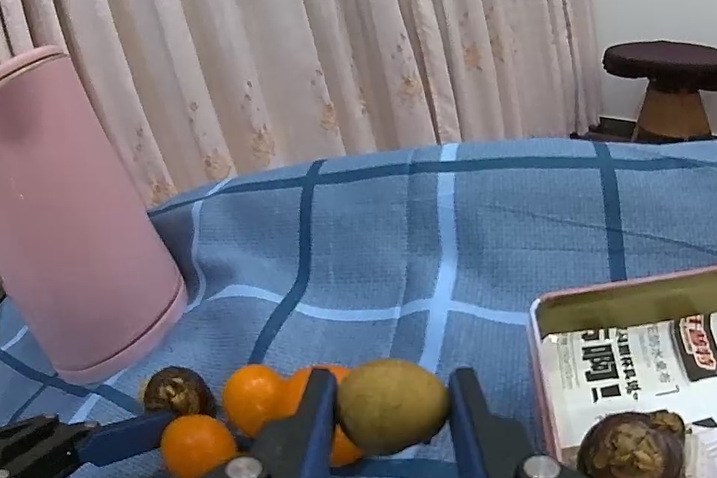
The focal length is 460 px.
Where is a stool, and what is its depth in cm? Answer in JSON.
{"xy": [679, 70], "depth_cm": 143.2}
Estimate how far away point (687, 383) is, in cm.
17.7
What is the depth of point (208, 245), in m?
0.349
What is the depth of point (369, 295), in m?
0.293
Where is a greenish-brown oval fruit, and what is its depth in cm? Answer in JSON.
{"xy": [391, 405], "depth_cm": 10.8}
